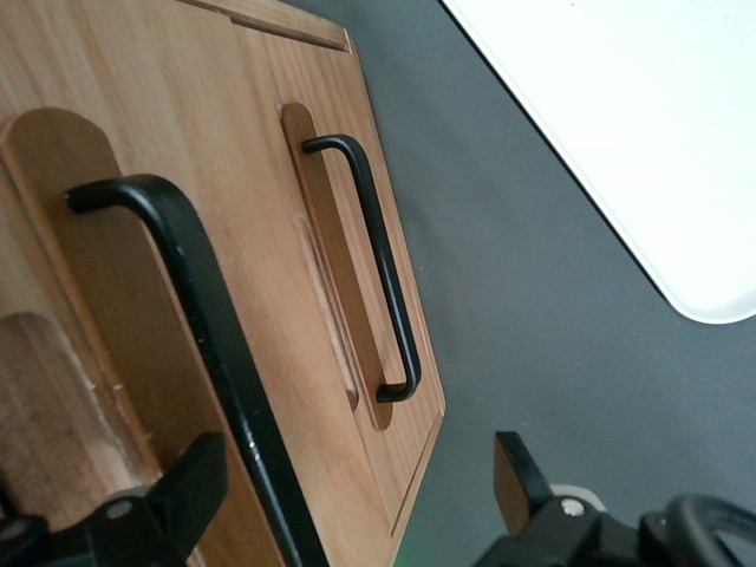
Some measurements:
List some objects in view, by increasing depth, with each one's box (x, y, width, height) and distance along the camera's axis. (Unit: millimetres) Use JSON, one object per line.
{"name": "wooden cabinet", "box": [0, 0, 444, 566], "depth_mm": 126}
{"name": "white tray", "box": [443, 0, 313, 324], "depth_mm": 302}

